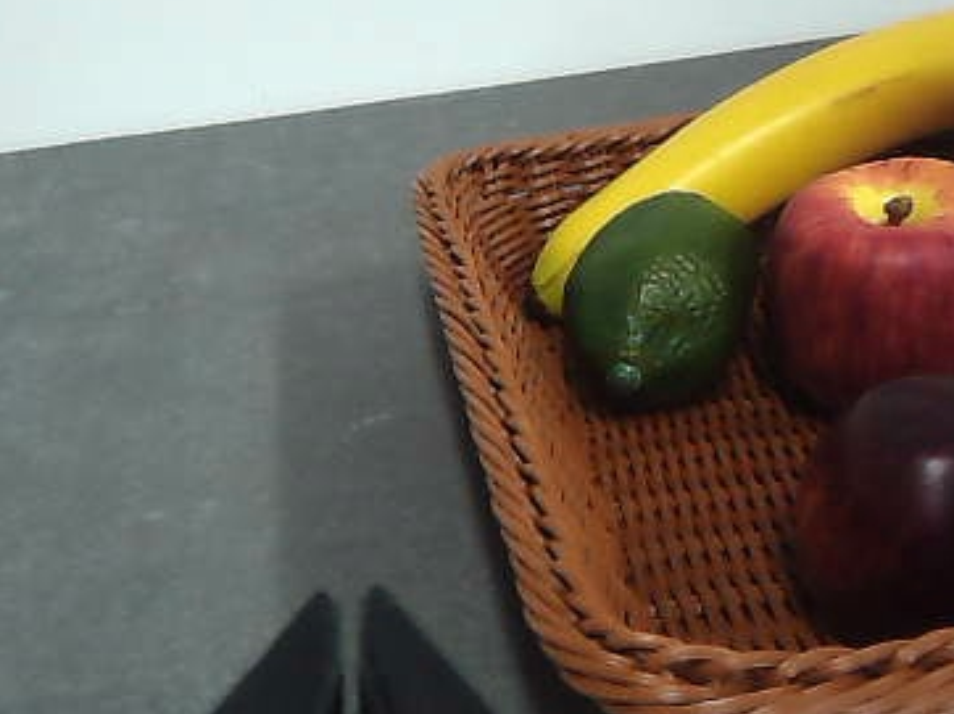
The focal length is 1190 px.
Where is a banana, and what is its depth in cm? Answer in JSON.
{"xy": [907, 80], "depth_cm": 39.1}
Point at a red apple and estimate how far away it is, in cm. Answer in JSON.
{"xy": [897, 259], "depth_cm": 31.9}
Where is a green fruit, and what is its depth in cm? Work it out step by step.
Pixel: (662, 283)
Opposite edges: (577, 261), (735, 340)
Apparent size = sqrt((735 - 577)^2 + (340 - 261)^2) = 177 px
Physical size: about 5.2 cm
Distance from the camera = focal length * physical size / apparent size = 1190 * 5.2 / 177 = 35.0 cm
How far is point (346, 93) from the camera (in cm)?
71.8
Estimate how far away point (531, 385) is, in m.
0.34
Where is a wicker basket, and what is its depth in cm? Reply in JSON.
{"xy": [639, 520], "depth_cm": 33.3}
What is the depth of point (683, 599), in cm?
30.1
